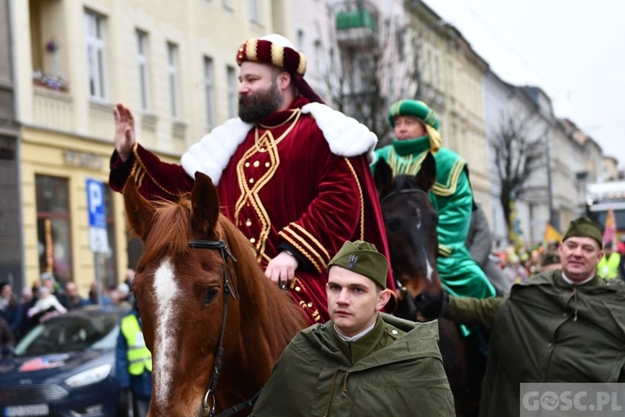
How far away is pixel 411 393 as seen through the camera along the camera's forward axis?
3645 mm

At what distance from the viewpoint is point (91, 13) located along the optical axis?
23859 millimetres

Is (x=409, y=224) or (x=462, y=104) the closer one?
(x=409, y=224)

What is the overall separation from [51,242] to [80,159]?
2.13m

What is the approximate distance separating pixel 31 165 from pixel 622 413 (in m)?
16.7

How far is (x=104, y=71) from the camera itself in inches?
952

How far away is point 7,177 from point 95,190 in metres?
5.31

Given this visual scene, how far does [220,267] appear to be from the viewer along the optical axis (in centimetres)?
391

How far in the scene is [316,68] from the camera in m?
37.6

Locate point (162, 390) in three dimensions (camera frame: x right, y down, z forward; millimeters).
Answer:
(-517, 628, 3574)

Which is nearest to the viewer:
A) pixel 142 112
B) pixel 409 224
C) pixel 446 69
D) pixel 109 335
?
pixel 409 224

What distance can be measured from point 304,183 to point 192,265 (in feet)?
4.63

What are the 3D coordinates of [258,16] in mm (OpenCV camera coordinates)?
(-1765, -6273, 33875)

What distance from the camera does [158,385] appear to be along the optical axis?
141 inches

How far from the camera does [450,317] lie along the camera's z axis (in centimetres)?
641

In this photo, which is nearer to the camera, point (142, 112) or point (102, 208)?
point (102, 208)

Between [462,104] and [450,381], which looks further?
[462,104]

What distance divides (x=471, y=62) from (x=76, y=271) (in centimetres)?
5028

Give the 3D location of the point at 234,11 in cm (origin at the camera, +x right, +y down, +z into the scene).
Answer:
(-240, -602, 3170)

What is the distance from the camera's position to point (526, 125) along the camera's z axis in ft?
236

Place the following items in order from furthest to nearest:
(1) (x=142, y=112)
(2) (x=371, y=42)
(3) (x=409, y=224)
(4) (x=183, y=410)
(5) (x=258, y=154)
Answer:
1. (2) (x=371, y=42)
2. (1) (x=142, y=112)
3. (3) (x=409, y=224)
4. (5) (x=258, y=154)
5. (4) (x=183, y=410)

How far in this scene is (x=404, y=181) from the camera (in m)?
6.73

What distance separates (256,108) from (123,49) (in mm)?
20201
